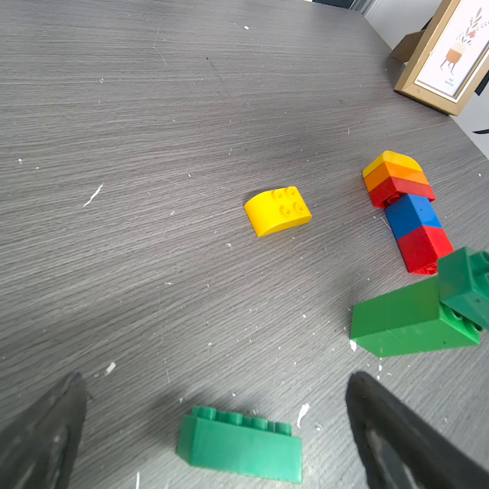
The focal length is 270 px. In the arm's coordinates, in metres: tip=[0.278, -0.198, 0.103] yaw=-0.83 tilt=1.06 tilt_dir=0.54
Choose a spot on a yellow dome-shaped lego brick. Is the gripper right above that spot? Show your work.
Yellow dome-shaped lego brick: pixel (276, 211)
Going straight down, the gripper lands at: (164, 400)
Error right in the image ≈ 0.082 m
Error up in the image ≈ 0.136 m
Image right, in the arm's axes = (cos(yaw), sin(yaw)) = (cos(-0.83), sin(-0.83)) = (0.675, -0.738)
Image up, in the arm's axes = (-sin(yaw), cos(yaw)) = (0.738, 0.675)
Move = error right × image right + error up × image up = 0.082 × (0.675, -0.738) + 0.136 × (0.738, 0.675) = (0.156, 0.031) m
Target = tip + move = (0.278, -0.198) + (0.156, 0.031) = (0.434, -0.167) m
Length of the move = √(0.156² + 0.031²) = 0.159 m
Lined up (within 0.02 m)? 0.159 ≥ 0.02, so no
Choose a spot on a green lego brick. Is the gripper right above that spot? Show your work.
Green lego brick: pixel (483, 289)
Going straight down, the gripper lands at: (164, 400)
Error right in the image ≈ 0.148 m
Error up in the image ≈ 0.046 m
Image right, in the arm's axes = (cos(yaw), sin(yaw)) = (cos(-0.83), sin(-0.83)) = (0.675, -0.738)
Image up, in the arm's axes = (-sin(yaw), cos(yaw)) = (0.738, 0.675)
Move = error right × image right + error up × image up = 0.148 × (0.675, -0.738) + 0.046 × (0.738, 0.675) = (0.134, -0.078) m
Target = tip + move = (0.278, -0.198) + (0.134, -0.078) = (0.412, -0.276) m
Length of the move = √(0.134² + (-0.078)²) = 0.155 m
Lined up (within 0.02 m)? 0.155 ≥ 0.02, so no
